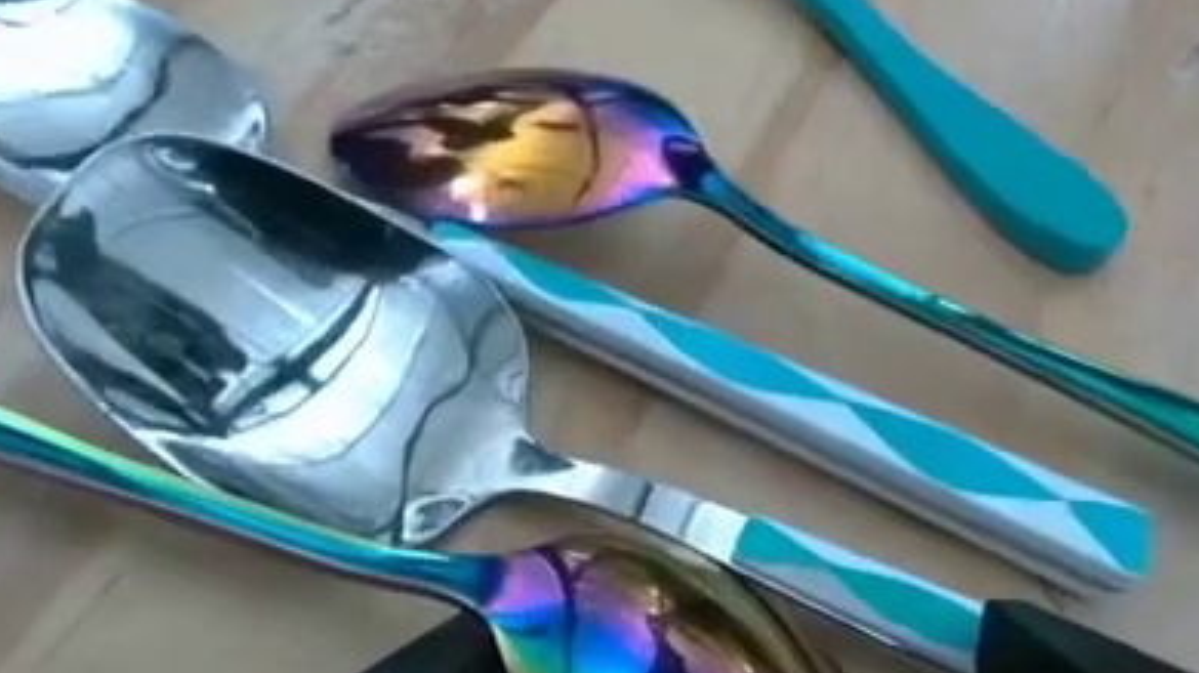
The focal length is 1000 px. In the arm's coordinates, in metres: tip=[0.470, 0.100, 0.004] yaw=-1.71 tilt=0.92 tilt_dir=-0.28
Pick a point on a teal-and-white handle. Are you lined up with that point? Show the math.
Teal-and-white handle: pixel (893, 465)
Spot straight below the gripper: (746, 636)
Gap right in the picture ≈ 0.016 m
Gap up in the picture ≈ 0.018 m
Picture right, in the arm's axes = (cos(yaw), sin(yaw)) = (cos(-1.71), sin(-1.71)) = (-0.139, -0.990)
Picture up, in the arm's axes = (-sin(yaw), cos(yaw)) = (0.990, -0.139)
Move = gap right × picture right + gap up × picture up = 0.016 × (-0.139, -0.990) + 0.018 × (0.990, -0.139) = (0.016, -0.018) m
Goal = tip + move = (0.470, 0.100) + (0.016, -0.018) = (0.486, 0.082) m
Distance to move = √(0.016² + (-0.018)²) = 0.024 m
Lined up (within 0.02 m)? 0.024 ≥ 0.02, so no
